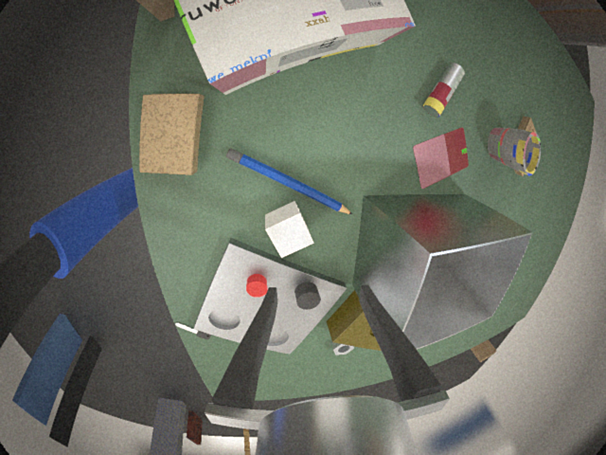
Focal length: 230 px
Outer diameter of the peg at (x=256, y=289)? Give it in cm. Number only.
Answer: 2.3
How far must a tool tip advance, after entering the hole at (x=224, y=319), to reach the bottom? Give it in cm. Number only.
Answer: 0.7
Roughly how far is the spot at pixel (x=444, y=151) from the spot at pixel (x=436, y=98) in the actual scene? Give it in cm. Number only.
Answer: 6.9
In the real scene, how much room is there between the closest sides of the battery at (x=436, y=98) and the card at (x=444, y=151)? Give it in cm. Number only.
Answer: 2.6
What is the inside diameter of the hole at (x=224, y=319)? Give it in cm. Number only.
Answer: 4.1
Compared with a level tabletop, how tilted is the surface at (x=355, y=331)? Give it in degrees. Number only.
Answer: 0
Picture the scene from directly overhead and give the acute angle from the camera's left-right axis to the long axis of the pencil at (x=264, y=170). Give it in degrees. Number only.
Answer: 30
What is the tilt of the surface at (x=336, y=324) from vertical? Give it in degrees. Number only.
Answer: 0
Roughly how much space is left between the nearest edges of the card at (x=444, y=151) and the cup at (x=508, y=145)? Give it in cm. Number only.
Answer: 4.7
